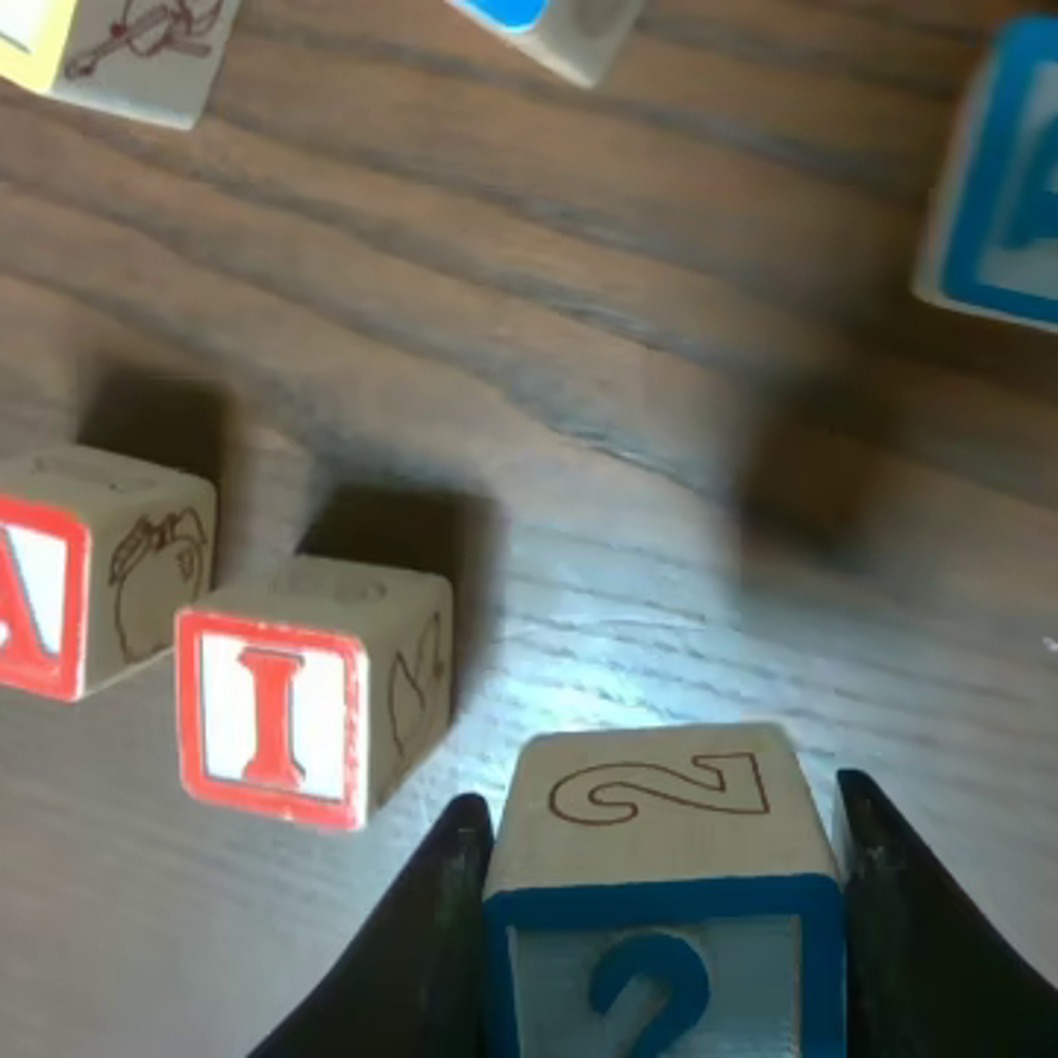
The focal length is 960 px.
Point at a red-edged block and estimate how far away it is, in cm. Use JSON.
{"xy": [310, 645], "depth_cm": 12.9}
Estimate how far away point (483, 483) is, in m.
0.151
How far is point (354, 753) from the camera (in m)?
0.132
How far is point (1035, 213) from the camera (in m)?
0.099
